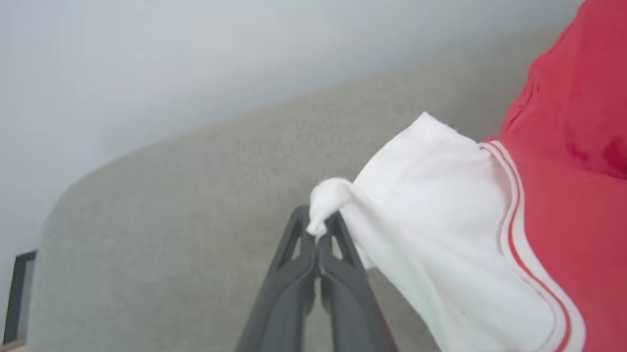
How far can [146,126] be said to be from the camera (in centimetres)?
54.8

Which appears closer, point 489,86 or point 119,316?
point 119,316

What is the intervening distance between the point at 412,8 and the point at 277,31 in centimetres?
20.0

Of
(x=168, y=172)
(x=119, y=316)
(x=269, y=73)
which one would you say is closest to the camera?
(x=119, y=316)

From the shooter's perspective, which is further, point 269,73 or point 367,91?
point 269,73

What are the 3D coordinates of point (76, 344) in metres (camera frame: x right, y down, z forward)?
(-0.196, 0.139, 0.270)

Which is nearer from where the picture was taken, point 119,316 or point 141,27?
point 119,316

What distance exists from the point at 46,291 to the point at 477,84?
483 millimetres

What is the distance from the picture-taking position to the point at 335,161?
32.9 centimetres

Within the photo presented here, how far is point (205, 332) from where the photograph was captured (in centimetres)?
25.7

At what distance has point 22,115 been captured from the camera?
479mm

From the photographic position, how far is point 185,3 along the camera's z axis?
16.30 inches

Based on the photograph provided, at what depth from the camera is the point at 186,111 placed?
541mm

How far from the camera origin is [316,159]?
33.5 cm

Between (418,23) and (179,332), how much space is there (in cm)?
51.0

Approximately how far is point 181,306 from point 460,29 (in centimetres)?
55.5

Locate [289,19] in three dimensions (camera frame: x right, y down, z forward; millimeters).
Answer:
(-33, -212, 461)

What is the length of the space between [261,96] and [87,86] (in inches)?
9.60

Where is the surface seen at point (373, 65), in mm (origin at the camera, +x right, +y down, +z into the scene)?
(98, -181, 556)

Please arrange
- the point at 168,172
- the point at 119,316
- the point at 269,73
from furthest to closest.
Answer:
the point at 269,73
the point at 168,172
the point at 119,316

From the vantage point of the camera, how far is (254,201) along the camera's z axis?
0.32 meters

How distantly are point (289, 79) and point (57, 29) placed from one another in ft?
0.99

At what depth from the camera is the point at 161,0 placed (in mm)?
404
